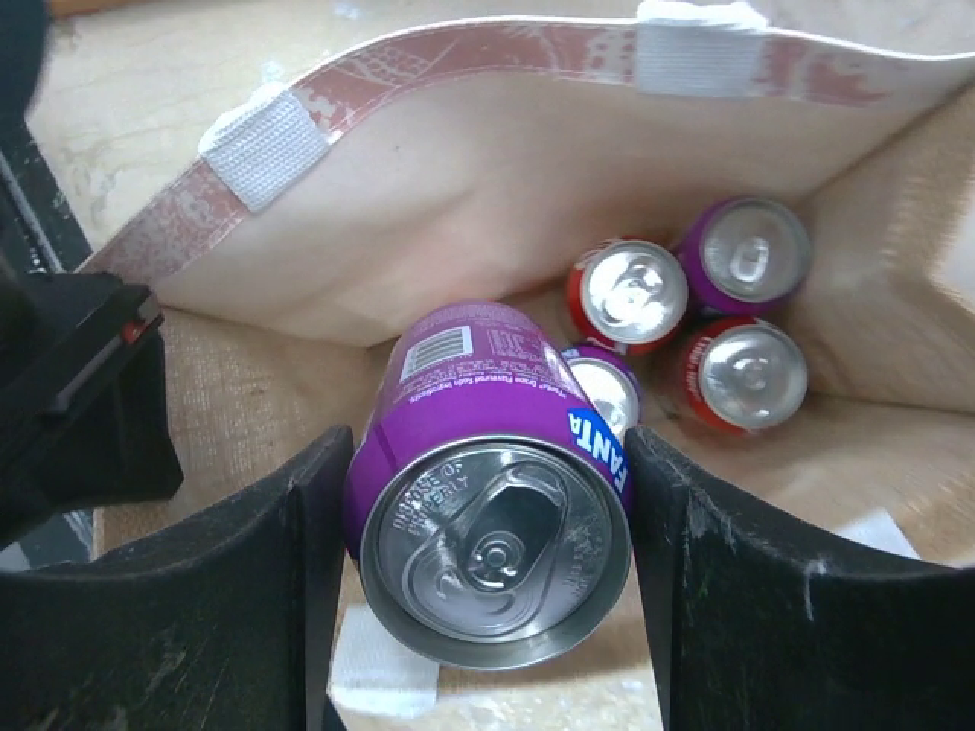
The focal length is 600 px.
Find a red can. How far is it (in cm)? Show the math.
Pixel: (628, 285)
Opposite edges: (567, 296), (686, 296)
Size in the image = 686 − 567 = 119 px
Physical size ≈ 6.2 cm
Distance = focal length × physical size ÷ size in the image = 600 × 6.2 ÷ 119 = 31.3 cm
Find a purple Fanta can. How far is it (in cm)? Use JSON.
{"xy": [489, 491], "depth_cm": 11.0}
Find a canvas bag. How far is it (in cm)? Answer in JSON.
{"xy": [442, 166], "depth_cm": 25.4}
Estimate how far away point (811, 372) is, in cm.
33.3
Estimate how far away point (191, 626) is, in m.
0.063
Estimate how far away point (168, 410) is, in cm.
23.9
